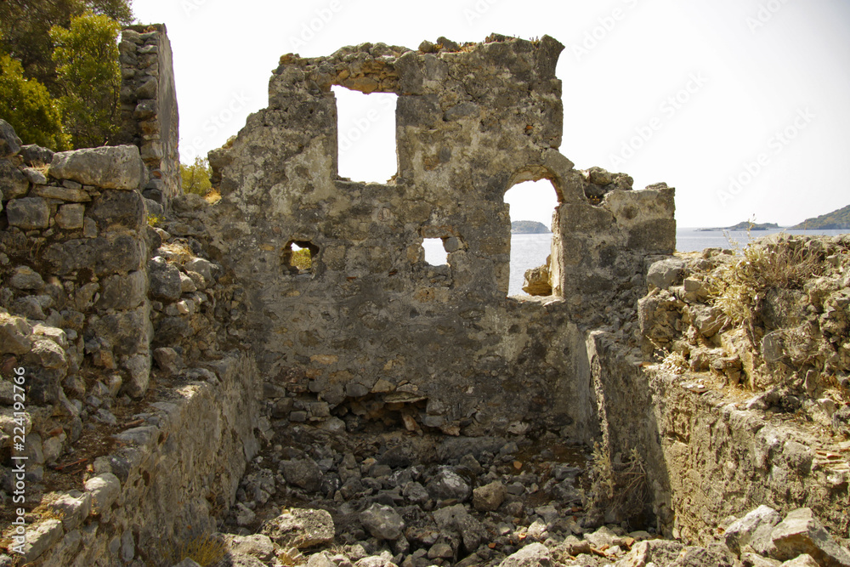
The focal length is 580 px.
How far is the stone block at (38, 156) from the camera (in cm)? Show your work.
Edge pixels: (20, 150), (51, 160)
Real size ≈ 20.9 cm
Apparent size = √((51 - 20)² + (160 - 150)²) = 33 px
Depth = focal length · real size / apparent size = 580 · 20.9 / 33 = 367.3 cm
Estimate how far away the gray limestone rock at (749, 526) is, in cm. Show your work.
Edge pixels: (727, 544), (773, 508)
Real size ≈ 28.8 cm
Apparent size = √((773 - 727)² + (544 - 508)²) = 58 px
Depth = focal length · real size / apparent size = 580 · 28.8 / 58 = 288.0 cm
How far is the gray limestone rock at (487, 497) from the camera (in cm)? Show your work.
Edge pixels: (473, 494), (506, 494)
Real size ≈ 28.4 cm
Apparent size = 506 - 473 = 33 px
Depth = focal length · real size / apparent size = 580 · 28.4 / 33 = 499.2 cm
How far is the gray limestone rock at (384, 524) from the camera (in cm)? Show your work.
Edge pixels: (368, 507), (397, 537)
Real size ≈ 31.6 cm
Apparent size = √((397 - 368)² + (537 - 507)²) = 42 px
Depth = focal length · real size / apparent size = 580 · 31.6 / 42 = 436.4 cm
